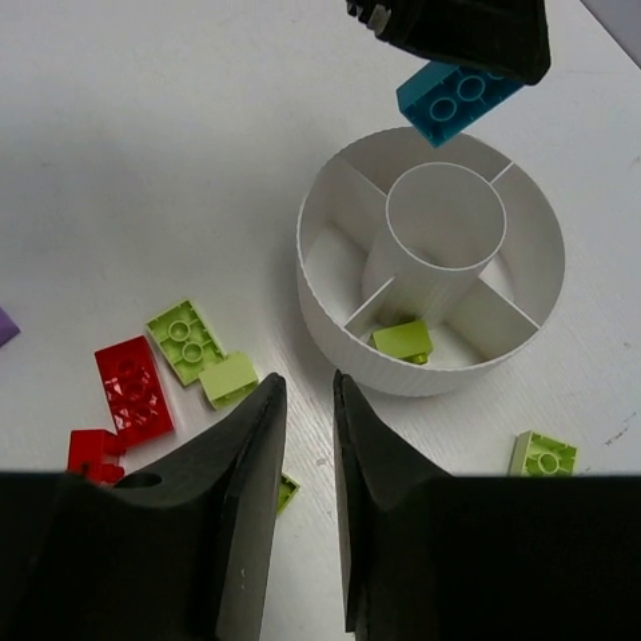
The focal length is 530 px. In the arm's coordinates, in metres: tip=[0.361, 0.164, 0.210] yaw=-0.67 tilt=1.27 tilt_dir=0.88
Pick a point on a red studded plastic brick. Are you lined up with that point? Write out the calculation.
Red studded plastic brick: at (127, 367)
Where the gripper would land if lowered vertically: (292, 469)
Error right in the image ≈ -0.105 m
Error up in the image ≈ 0.056 m
Image right, in the arm's axes = (cos(yaw), sin(yaw)) = (cos(-0.67), sin(-0.67)) = (0.784, -0.621)
Image up, in the arm's axes = (-sin(yaw), cos(yaw)) = (0.621, 0.784)
Move = error right * image right + error up * image up = -0.105 * (0.784, -0.621) + 0.056 * (0.621, 0.784) = (-0.048, 0.109) m
Goal = tip + move = (0.361, 0.164) + (-0.048, 0.109) = (0.313, 0.273) m
Length of the move = sqrt((-0.048)^2 + 0.109^2) = 0.119 m
Lined up (within 0.02 m)? 0.119 >= 0.02, so no
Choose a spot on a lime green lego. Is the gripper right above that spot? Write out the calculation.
Lime green lego: at (178, 330)
Where the gripper would land if lowered vertically: (292, 469)
Error right in the image ≈ -0.077 m
Error up in the image ≈ 0.082 m
Image right, in the arm's axes = (cos(yaw), sin(yaw)) = (cos(-0.67), sin(-0.67)) = (0.784, -0.621)
Image up, in the arm's axes = (-sin(yaw), cos(yaw)) = (0.621, 0.784)
Move = error right * image right + error up * image up = -0.077 * (0.784, -0.621) + 0.082 * (0.621, 0.784) = (-0.009, 0.112) m
Goal = tip + move = (0.361, 0.164) + (-0.009, 0.112) = (0.352, 0.276) m
Length of the move = sqrt((-0.009)^2 + 0.112^2) = 0.112 m
Lined up (within 0.02 m)? 0.112 >= 0.02, so no
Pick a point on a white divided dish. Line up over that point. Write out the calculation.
White divided dish: at (442, 237)
Where the gripper would land if lowered vertically: (292, 469)
Error right in the image ≈ 0.085 m
Error up in the image ≈ 0.134 m
Image right, in the arm's axes = (cos(yaw), sin(yaw)) = (cos(-0.67), sin(-0.67)) = (0.784, -0.621)
Image up, in the arm's axes = (-sin(yaw), cos(yaw)) = (0.621, 0.784)
Move = error right * image right + error up * image up = 0.085 * (0.784, -0.621) + 0.134 * (0.621, 0.784) = (0.150, 0.052) m
Goal = tip + move = (0.361, 0.164) + (0.150, 0.052) = (0.511, 0.216) m
Length of the move = sqrt(0.150^2 + 0.052^2) = 0.159 m
Lined up before moving (within 0.02 m)? 0.159 >= 0.02, so no
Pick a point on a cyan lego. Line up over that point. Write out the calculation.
Cyan lego: at (445, 96)
Where the gripper would land if lowered vertically: (292, 469)
Error right in the image ≈ 0.063 m
Error up in the image ≈ 0.156 m
Image right, in the arm's axes = (cos(yaw), sin(yaw)) = (cos(-0.67), sin(-0.67)) = (0.784, -0.621)
Image up, in the arm's axes = (-sin(yaw), cos(yaw)) = (0.621, 0.784)
Move = error right * image right + error up * image up = 0.063 * (0.784, -0.621) + 0.156 * (0.621, 0.784) = (0.146, 0.083) m
Goal = tip + move = (0.361, 0.164) + (0.146, 0.083) = (0.507, 0.247) m
Length of the move = sqrt(0.146^2 + 0.083^2) = 0.168 m
Lined up before moving (within 0.02 m)? 0.168 >= 0.02, so no
